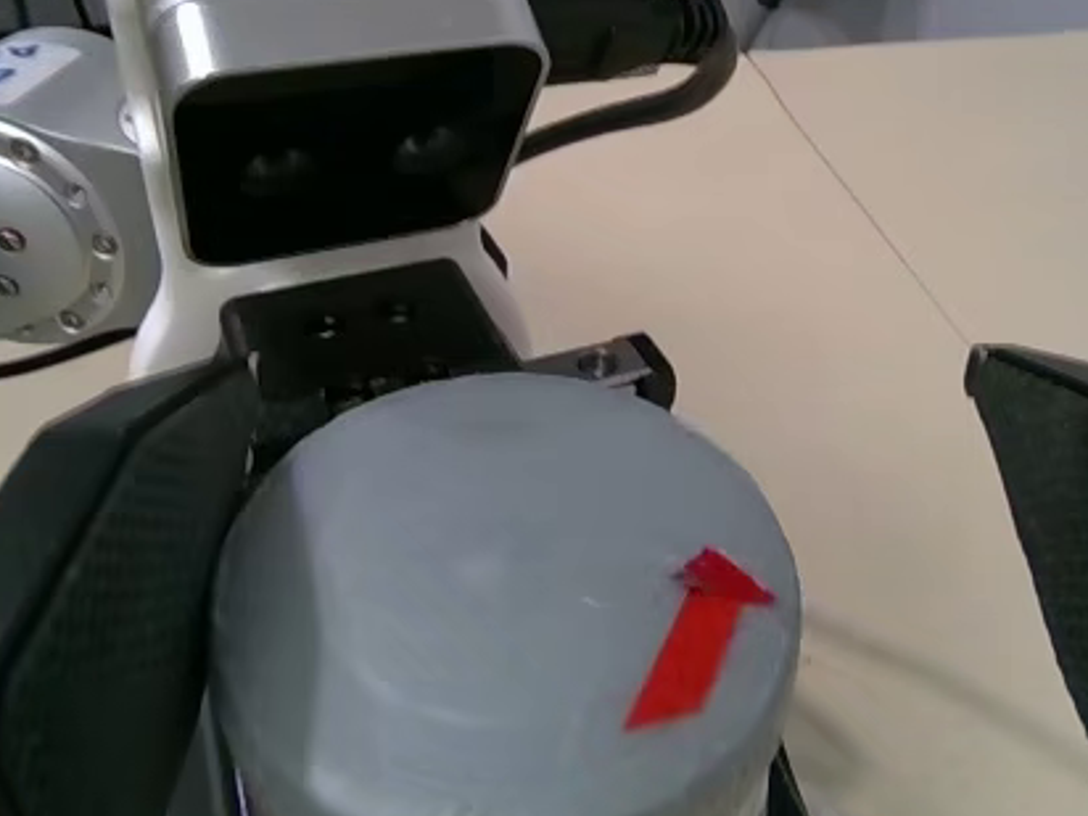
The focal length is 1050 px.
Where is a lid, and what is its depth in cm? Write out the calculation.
Pixel: (492, 645)
Endpoints: (212, 653), (798, 653)
Size in pixels = 798 - 212 = 586 px
True size ≈ 4.4 cm
Distance from the camera = focal length · true size / size in pixels = 1050 · 4.4 / 586 = 7.9 cm
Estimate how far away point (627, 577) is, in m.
0.077
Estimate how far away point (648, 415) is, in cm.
9.1
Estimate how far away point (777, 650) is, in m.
0.074
